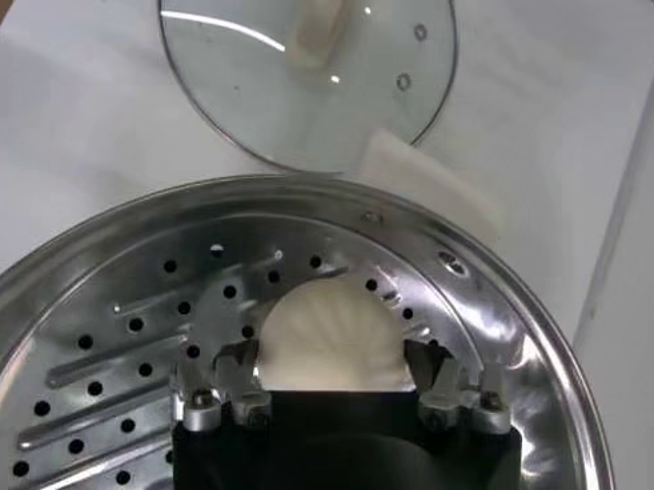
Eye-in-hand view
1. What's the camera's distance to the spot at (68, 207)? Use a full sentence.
Looking through the camera, the spot at (68, 207) is about 34.2 centimetres away.
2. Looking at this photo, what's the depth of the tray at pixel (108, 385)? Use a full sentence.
The distance from the camera to the tray at pixel (108, 385) is 23.9 centimetres.
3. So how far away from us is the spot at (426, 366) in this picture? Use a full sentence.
Seen from the camera, the spot at (426, 366) lies at a depth of 19.9 centimetres.
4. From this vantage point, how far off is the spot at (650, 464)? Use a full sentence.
In this image, the depth of the spot at (650, 464) is roughly 35.8 centimetres.
